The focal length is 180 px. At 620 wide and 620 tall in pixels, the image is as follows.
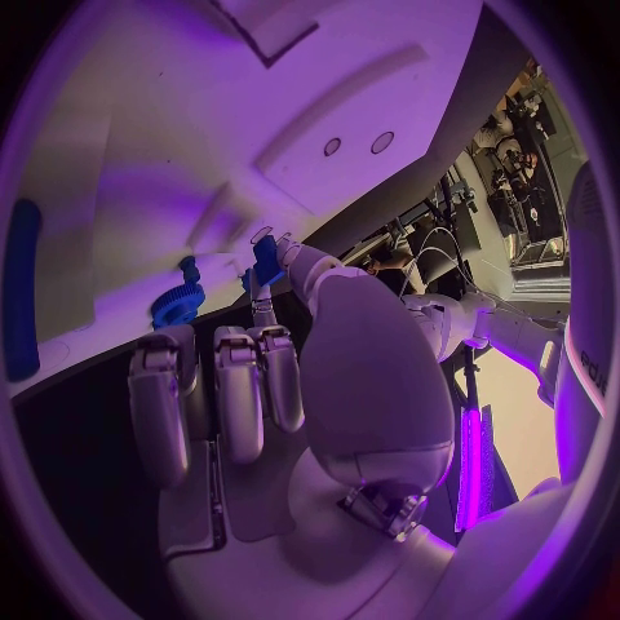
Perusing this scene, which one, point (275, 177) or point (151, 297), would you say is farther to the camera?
point (151, 297)

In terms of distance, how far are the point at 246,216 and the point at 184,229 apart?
4.3 cm

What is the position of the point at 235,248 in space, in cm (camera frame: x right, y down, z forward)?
(-6.1, -4.3, 14.1)

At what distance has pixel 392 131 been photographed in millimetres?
94

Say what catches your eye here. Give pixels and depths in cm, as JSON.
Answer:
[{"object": "gear", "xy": [176, 306], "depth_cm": 14.7}]

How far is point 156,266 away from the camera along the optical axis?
0.099 meters

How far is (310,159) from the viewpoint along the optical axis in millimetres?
93

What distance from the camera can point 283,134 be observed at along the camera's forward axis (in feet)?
0.244

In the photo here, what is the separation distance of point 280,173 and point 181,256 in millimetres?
89

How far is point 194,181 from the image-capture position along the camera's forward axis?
0.069 metres

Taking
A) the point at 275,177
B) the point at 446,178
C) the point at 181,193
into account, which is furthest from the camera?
the point at 446,178

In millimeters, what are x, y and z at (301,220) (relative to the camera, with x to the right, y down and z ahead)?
(-4, -75, 173)

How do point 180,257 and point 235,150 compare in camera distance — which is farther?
point 180,257

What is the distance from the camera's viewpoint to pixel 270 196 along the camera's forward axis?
11.2 centimetres

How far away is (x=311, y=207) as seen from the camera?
15.5cm

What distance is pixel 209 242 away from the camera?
0.110m

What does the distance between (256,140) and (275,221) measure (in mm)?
72
